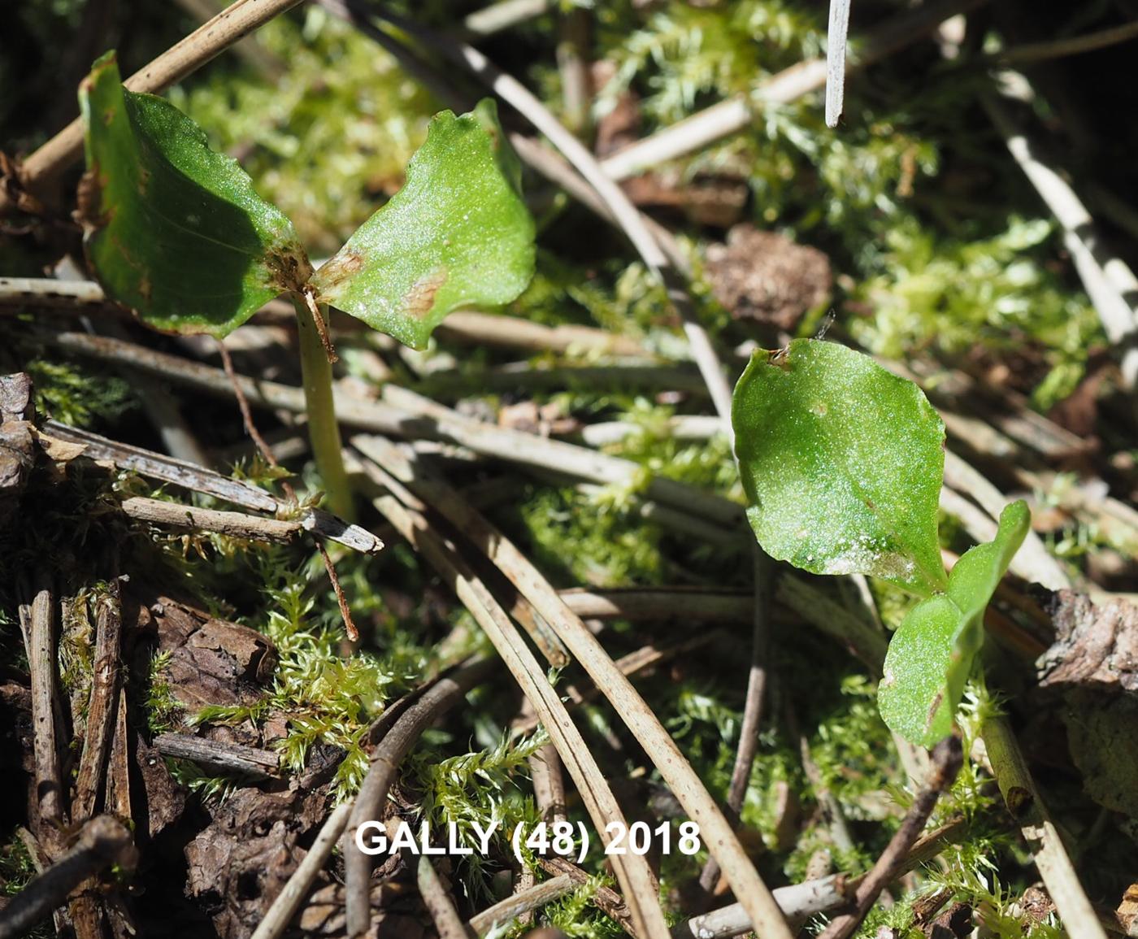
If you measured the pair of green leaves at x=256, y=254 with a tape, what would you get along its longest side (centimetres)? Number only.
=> 2.9
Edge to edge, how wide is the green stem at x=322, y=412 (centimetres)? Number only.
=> 0.2
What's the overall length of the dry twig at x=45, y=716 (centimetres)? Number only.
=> 1.7
